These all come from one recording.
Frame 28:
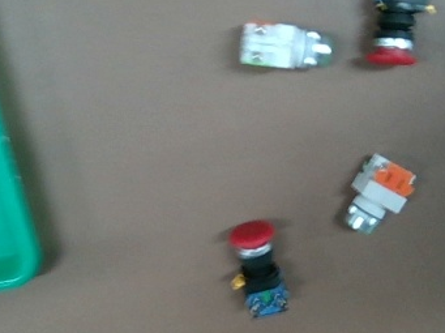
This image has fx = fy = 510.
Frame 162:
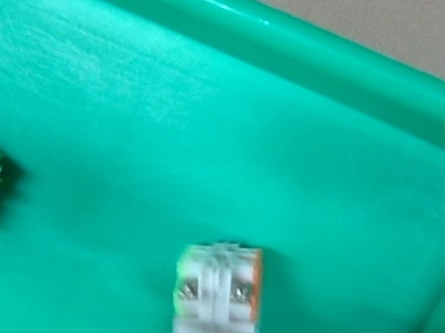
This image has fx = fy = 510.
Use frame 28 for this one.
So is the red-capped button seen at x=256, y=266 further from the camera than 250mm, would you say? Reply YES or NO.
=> YES.
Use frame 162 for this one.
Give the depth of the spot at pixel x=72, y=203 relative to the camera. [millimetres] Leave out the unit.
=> 226
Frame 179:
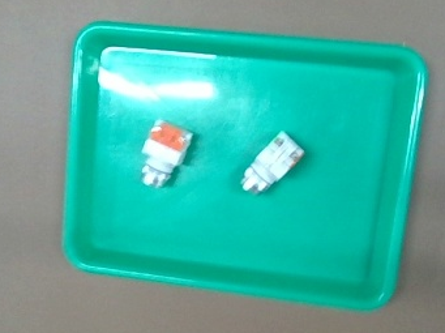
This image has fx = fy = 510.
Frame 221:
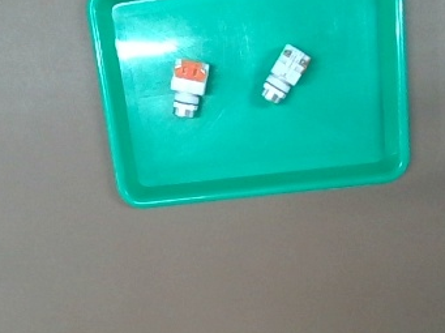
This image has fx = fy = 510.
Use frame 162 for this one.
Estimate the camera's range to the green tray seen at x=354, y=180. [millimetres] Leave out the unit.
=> 204
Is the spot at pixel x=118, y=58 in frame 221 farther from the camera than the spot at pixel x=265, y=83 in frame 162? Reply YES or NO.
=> YES.
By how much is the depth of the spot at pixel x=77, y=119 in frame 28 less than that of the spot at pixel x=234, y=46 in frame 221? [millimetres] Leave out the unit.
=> 174
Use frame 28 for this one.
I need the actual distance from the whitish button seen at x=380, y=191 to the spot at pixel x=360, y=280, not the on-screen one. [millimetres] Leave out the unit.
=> 97
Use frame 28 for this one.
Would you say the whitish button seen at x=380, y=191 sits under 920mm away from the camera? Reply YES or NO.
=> YES.
